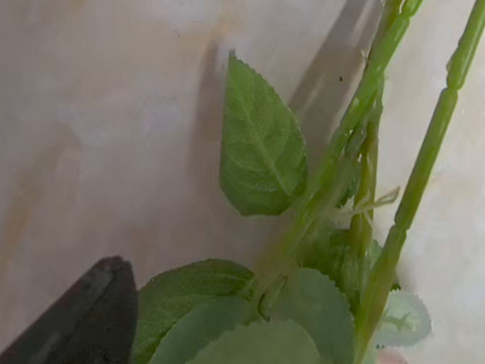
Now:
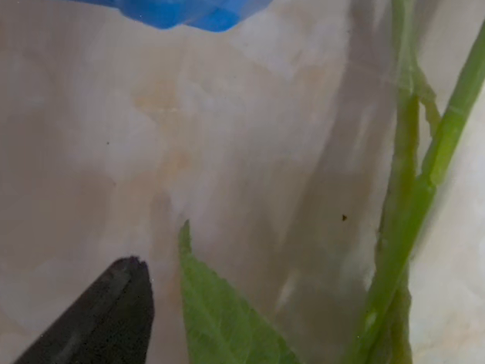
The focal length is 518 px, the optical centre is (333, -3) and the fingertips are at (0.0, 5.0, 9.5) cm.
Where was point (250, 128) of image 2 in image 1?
[285, 4]
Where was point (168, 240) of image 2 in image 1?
[211, 81]
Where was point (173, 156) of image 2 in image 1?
[225, 18]
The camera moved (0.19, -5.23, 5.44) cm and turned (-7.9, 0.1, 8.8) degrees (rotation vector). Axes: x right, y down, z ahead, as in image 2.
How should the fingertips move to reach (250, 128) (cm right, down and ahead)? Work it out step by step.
In image 1: (285, 4)
Lens distortion: small
With the camera's turn undone = (285, 4) rotated by (7.9, -0.1, -8.8) degrees = (280, -60)
Disparity in y = -60 − 128 = -188 px
Pixels from centre = -60 − (-3) = -57 px
Depth = (focal length × move down − pixels from centre × move ahead) / disparity = (518 × (-5.23) − (-57) × 5.44) / (-188) = (-2709.14 − (-310.08)) / (-188) = -2399.06 / (-188) = 12.8 cm
Right of the camera ≈ -2.1 cm
Down from the camera ≈ 3.0 cm
From the fingertips = (right, down, depth) − fingertips = (-2.1, 3.0, 12.8) − (0.0, 5.0, 9.5) = (-2.1, -2.0, 3.3) cm
Between the fingers? no
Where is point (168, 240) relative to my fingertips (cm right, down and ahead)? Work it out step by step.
In image 1: (211, 81)
Lens distortion: small
With the camera's turn undone = (211, 81) rotated by (7.9, -0.1, -8.8) degrees = (221, 27)
Disparity in y = 27 − 240 = -213 px
Pixels from centre = 27 − (-3) = 30 px
Depth = (focal length × move down − pixels from centre × move ahead) / disparity = (518 × (-5.23) − 30 × 5.44) / (-213) = (-2709.14 − 163.2) / (-213) = -2872.34 / (-213) = 13.5 cm
Right of the camera ≈ -4.3 cm
Down from the camera ≈ 5.9 cm
From the fingertips = (right, down, depth) − fingertips = (-4.3, 5.9, 13.5) − (0.0, 5.0, 9.5) = (-4.3, 0.9, 4.0) cm
Between the fingers? no
